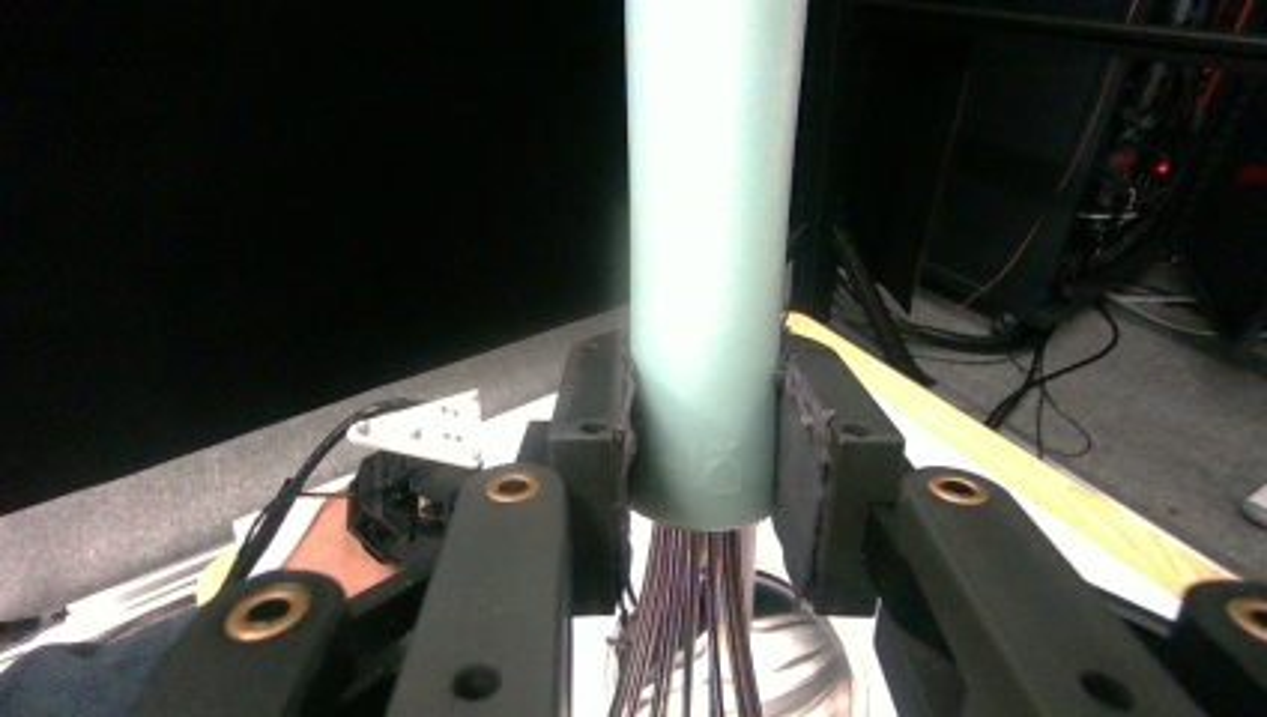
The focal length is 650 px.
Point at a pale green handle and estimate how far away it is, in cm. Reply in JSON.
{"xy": [715, 49], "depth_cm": 8.1}
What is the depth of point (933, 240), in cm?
166.1
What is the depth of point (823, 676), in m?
0.367
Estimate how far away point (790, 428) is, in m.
0.090
